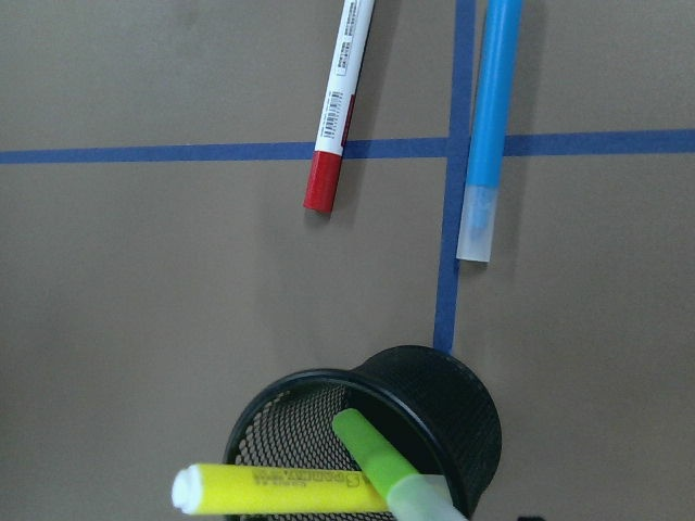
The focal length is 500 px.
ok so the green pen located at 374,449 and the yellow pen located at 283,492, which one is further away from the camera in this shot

The green pen is farther.

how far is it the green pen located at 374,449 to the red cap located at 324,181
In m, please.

Roughly 0.139 m.

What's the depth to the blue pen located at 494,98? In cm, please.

Somewhere near 23.0 cm.

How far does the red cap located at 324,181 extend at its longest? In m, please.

0.031 m end to end.

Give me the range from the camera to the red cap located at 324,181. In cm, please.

About 26.7 cm from the camera.

